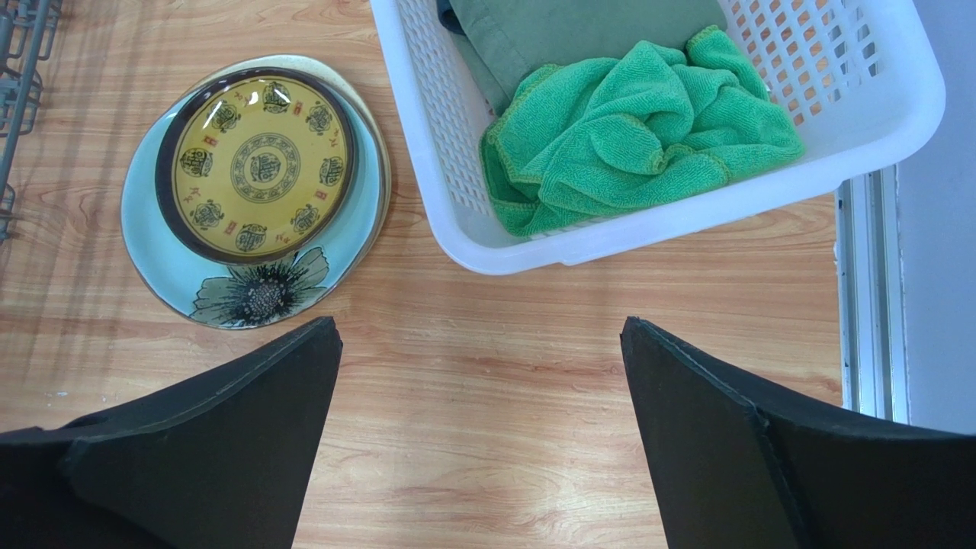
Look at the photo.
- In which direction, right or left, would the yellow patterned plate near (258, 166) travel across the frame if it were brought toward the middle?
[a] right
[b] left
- [a] right
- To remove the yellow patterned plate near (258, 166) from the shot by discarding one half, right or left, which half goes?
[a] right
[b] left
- [b] left
